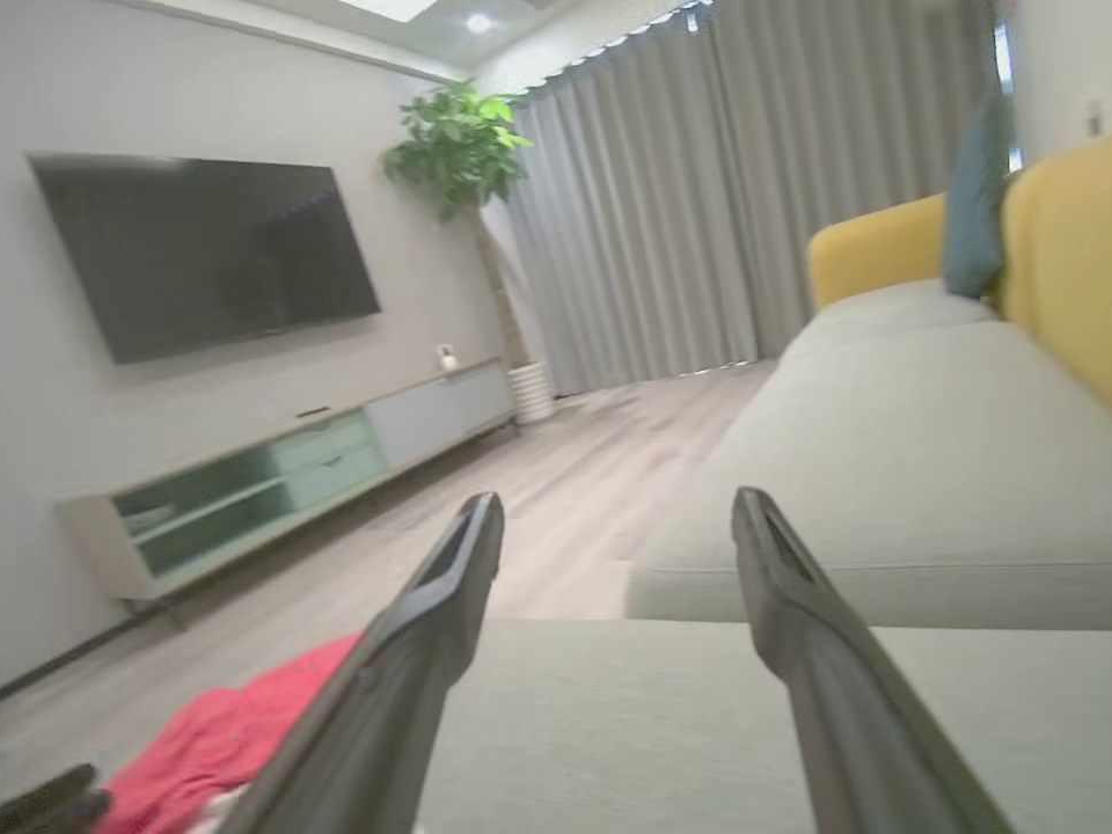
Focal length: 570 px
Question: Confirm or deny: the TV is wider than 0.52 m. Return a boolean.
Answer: true

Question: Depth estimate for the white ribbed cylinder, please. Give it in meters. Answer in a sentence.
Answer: The range from the camera to the white ribbed cylinder is 3.61 m.

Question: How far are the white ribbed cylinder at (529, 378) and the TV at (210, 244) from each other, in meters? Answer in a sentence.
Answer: The straight-line distance between the white ribbed cylinder at (529, 378) and the TV at (210, 244) is 1.78 m.

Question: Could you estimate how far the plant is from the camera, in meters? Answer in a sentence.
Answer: The distance between the lens and the plant is 3.31 m.

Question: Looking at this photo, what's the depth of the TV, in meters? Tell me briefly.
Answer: The TV is at a depth of 2.26 m.

